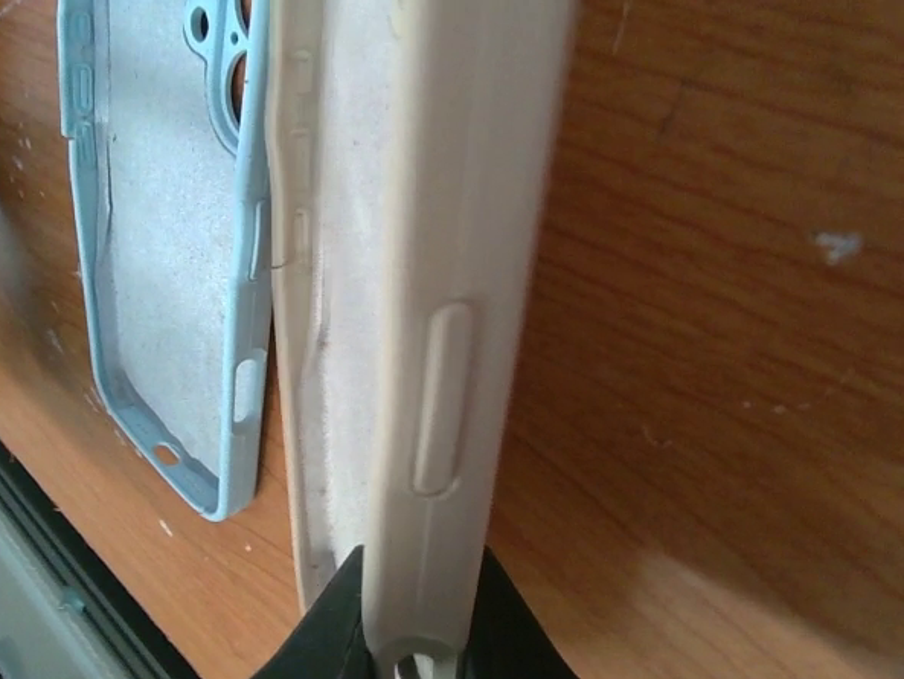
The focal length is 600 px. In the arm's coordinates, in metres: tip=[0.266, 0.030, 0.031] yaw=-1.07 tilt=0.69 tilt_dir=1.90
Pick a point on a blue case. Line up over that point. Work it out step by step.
Blue case: pixel (218, 37)
Spot straight below the gripper: (503, 500)
Error right in the image ≈ -0.067 m
Error up in the image ≈ 0.083 m
Image right, in the arm's axes = (cos(yaw), sin(yaw)) = (cos(-1.07), sin(-1.07)) = (0.480, -0.877)
Image up, in the arm's axes = (-sin(yaw), cos(yaw)) = (0.877, 0.480)
Move = error right × image right + error up × image up = -0.067 × (0.480, -0.877) + 0.083 × (0.877, 0.480) = (0.041, 0.099) m
Goal = tip + move = (0.266, 0.030) + (0.041, 0.099) = (0.307, 0.129) m
Distance to move = √(0.041² + 0.099²) = 0.107 m
Lined up before moving (within 0.02 m)? 0.107 ≥ 0.02, so no
